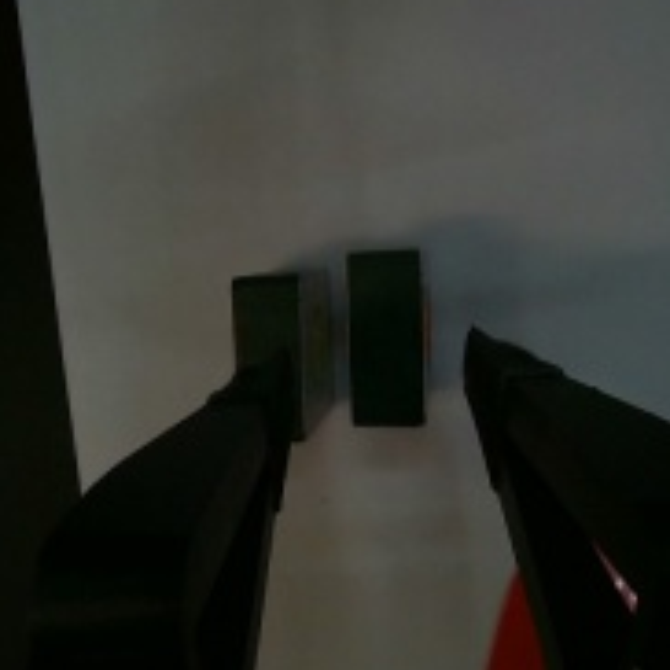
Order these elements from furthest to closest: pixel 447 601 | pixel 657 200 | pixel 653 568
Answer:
pixel 447 601, pixel 657 200, pixel 653 568

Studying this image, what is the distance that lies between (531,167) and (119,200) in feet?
0.450

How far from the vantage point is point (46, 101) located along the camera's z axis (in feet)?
0.662

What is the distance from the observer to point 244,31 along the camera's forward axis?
18.5 cm

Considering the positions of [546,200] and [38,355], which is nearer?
[546,200]

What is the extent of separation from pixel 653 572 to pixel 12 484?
0.716ft

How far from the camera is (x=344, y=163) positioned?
0.599 feet

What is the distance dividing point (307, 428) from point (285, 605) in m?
0.061

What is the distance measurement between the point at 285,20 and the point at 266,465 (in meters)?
0.114

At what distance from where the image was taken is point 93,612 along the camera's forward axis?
0.072m

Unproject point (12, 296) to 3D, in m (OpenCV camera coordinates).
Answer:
(-0.117, -0.011, 0.211)

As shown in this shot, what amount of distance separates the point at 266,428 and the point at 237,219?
0.288 feet

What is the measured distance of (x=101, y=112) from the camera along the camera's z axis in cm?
19.8

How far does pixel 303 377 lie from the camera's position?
0.531 feet

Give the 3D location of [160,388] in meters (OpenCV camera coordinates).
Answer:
(-0.061, 0.014, 0.203)

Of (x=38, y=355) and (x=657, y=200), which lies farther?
(x=38, y=355)

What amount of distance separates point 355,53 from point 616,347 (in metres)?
0.106

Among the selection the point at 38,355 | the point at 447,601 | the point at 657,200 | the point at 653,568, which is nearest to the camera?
the point at 653,568

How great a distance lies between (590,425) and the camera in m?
0.093

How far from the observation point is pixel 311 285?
16.9 centimetres

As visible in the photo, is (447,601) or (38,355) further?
(38,355)

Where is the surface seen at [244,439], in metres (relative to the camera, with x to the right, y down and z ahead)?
(-0.016, 0.014, 0.101)

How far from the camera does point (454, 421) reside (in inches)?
7.24
